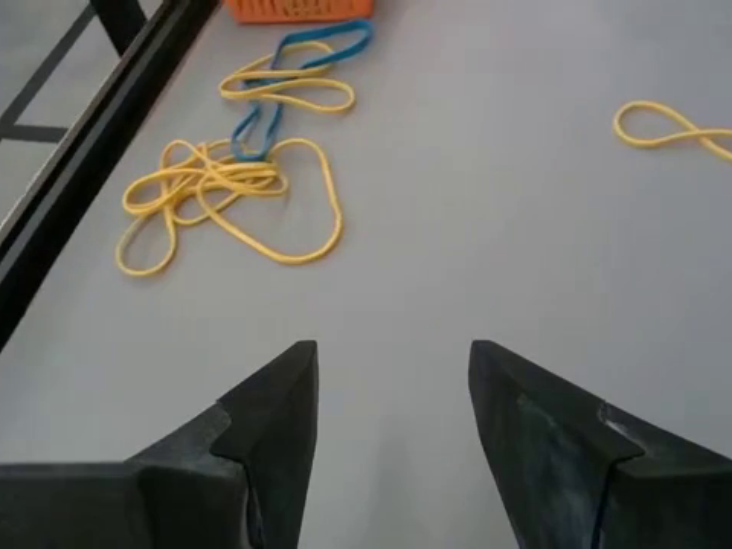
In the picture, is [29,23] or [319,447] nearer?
[319,447]

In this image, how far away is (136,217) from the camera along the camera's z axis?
244mm

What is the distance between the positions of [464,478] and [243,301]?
0.115 metres

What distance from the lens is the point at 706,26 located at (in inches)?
11.17

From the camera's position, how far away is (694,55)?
0.272 meters

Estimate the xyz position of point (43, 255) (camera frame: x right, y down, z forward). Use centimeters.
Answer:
(-15.6, -0.9, 23.1)

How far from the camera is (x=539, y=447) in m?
0.075

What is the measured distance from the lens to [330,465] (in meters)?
0.176

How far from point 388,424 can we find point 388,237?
0.085 m

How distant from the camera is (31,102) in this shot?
1.691 meters

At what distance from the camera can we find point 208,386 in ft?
0.641

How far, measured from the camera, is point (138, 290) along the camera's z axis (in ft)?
0.730

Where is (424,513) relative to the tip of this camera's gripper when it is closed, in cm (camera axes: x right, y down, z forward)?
(1.4, 6.0, 5.6)

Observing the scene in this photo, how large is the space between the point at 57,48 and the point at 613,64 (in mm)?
2207

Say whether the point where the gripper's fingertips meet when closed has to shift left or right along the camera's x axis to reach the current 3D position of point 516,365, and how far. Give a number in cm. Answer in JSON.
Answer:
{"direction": "right", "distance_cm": 2.1}

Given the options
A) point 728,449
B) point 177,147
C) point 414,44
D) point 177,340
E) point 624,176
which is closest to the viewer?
point 728,449

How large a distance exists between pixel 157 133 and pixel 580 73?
23.7 cm

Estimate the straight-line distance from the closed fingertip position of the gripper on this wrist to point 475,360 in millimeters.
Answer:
18

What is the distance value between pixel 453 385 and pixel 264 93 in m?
0.199

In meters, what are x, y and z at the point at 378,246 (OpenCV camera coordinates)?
(0.006, -0.013, 0.225)

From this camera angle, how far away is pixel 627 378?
0.185 metres

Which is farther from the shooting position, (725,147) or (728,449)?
(725,147)

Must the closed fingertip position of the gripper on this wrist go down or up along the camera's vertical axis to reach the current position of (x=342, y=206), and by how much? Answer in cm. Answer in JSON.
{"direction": "up", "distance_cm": 5.3}

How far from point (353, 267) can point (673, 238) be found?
0.452ft

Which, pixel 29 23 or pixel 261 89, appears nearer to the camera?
pixel 261 89

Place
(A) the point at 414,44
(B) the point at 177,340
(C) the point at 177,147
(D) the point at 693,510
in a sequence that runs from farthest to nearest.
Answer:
(A) the point at 414,44
(C) the point at 177,147
(B) the point at 177,340
(D) the point at 693,510

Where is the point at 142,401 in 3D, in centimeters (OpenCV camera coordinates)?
(-9.0, 5.1, 19.4)
